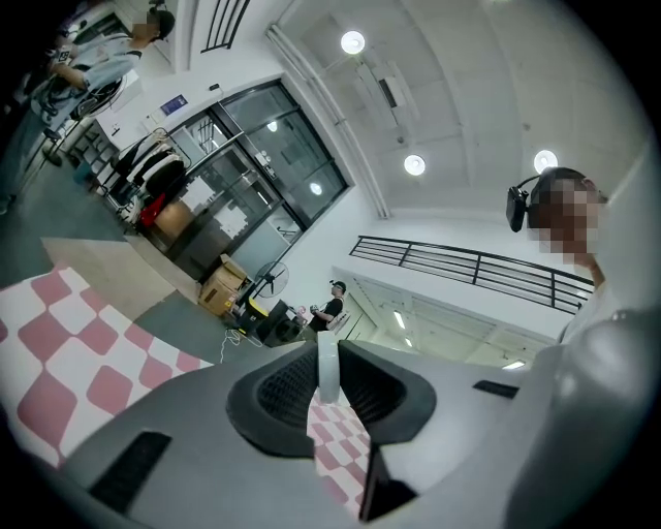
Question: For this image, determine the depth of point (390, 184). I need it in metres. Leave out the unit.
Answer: 4.53

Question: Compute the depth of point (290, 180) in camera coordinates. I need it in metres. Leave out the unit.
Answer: 3.42

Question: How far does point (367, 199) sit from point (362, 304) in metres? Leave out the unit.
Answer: 3.50

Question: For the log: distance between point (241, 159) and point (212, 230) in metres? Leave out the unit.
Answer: 1.54

